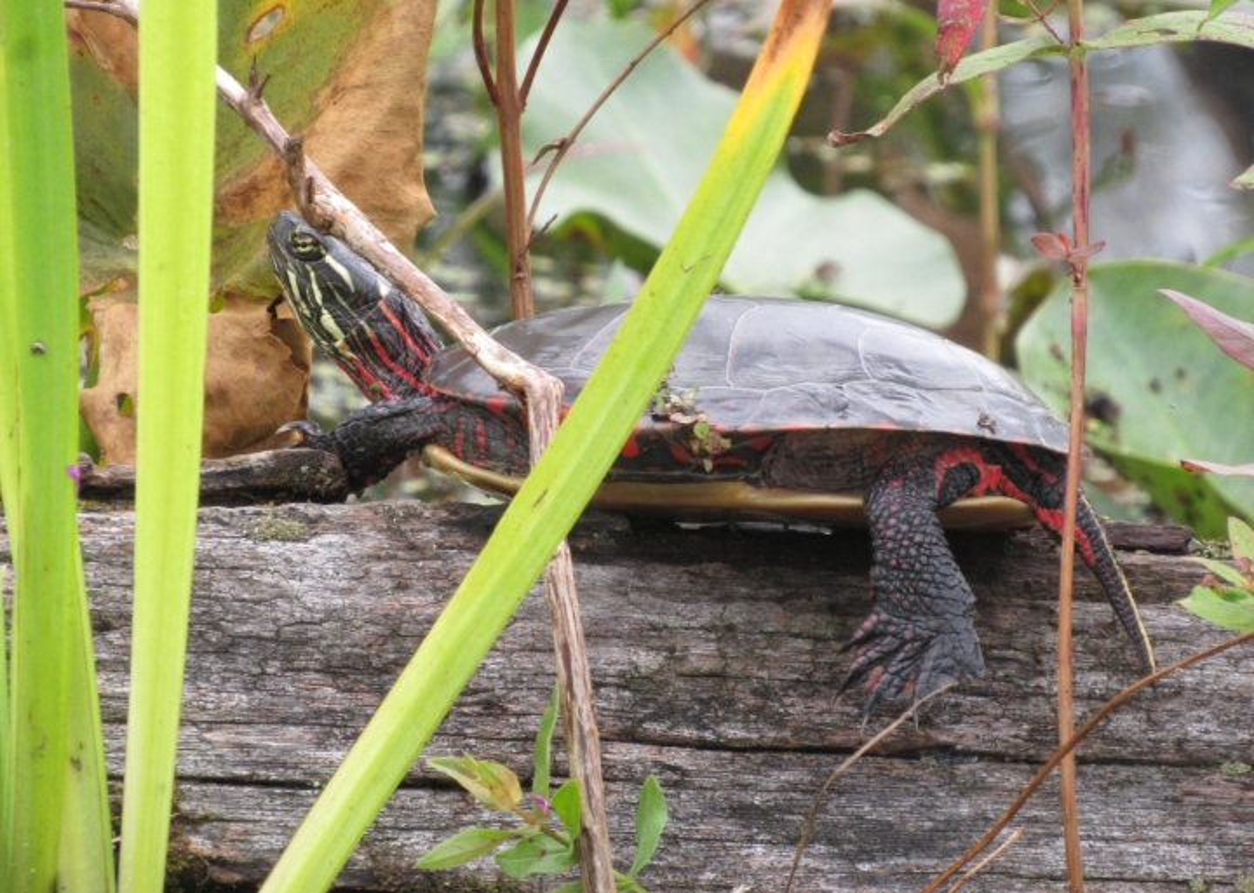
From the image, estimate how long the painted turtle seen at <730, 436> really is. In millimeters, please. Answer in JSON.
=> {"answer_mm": 185}
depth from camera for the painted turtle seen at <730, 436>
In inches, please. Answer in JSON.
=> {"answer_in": 15.3}
